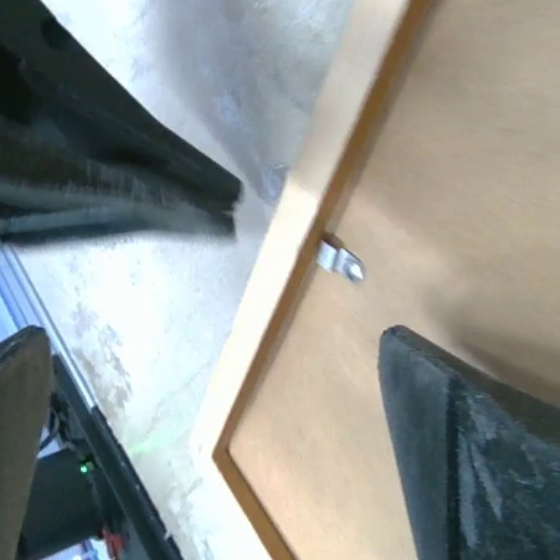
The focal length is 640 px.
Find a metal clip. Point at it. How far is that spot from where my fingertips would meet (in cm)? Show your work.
Where the fingertips would meet: pixel (215, 339), depth ≈ 15.0 cm
Metal clip: pixel (337, 259), depth ≈ 18.0 cm
Ahead = object depth − fingertip depth = 18.0 − 15.0 = 3.0 cm
Right of the fingertips ≈ 3.4 cm
Down from the fingertips ≈ -1.9 cm
Distance = √(ahead² + right² + down²) = √(3.0² + 3.4² + (-1.9)²) = 4.9 cm
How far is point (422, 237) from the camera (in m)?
0.15
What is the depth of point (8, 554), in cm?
11.7
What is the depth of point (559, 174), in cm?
12.4
